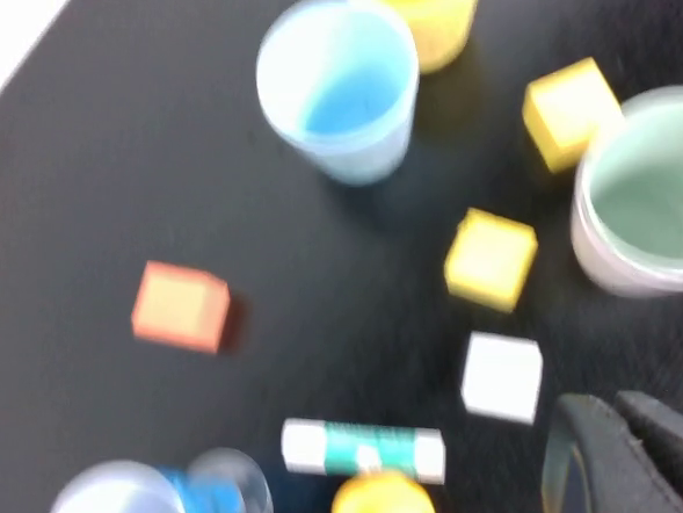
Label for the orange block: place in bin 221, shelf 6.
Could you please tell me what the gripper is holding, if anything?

Nothing that can be seen

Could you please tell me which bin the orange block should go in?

Bin 221

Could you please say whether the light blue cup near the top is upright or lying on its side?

Upright

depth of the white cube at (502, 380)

35.6 cm

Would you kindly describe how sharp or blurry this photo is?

Quite blurry and out of focus

